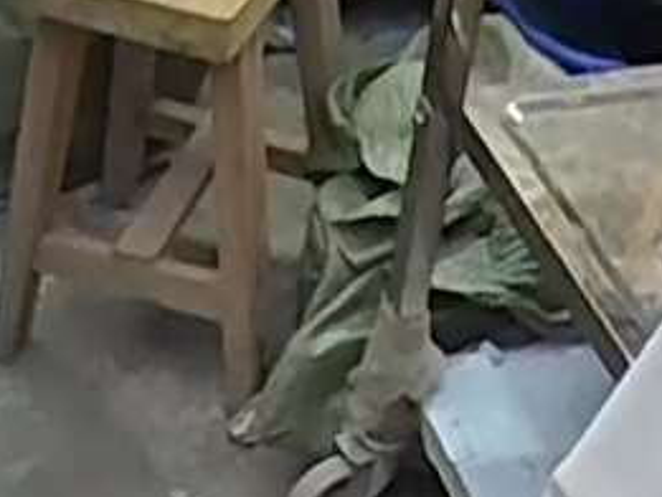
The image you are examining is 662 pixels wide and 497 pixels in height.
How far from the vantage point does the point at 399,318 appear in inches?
48.21

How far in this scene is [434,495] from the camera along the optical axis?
1.384 metres

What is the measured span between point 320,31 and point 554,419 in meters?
0.434

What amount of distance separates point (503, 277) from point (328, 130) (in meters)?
0.216

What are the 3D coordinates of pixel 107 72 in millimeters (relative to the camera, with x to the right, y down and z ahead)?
(-198, -157, 1405)

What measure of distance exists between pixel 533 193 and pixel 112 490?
548 millimetres

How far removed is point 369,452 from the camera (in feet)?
4.268

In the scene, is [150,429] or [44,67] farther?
[150,429]

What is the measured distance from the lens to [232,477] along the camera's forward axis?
1.400 metres

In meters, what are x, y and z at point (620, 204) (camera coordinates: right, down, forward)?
(0.185, -0.028, 1.036)

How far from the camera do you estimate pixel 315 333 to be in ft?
4.269

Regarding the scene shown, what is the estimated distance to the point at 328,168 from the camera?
4.575ft

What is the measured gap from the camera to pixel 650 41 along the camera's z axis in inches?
55.50

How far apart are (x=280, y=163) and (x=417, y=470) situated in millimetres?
337

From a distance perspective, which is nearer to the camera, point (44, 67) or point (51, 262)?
point (44, 67)

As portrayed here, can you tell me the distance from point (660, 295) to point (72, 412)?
25.09 inches

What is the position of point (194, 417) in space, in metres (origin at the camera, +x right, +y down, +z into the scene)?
(-0.126, 0.155, 1.446)

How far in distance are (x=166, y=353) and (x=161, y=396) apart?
0.048 metres

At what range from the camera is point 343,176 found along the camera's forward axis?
53.76 inches

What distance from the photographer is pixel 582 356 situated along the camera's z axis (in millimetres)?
1297
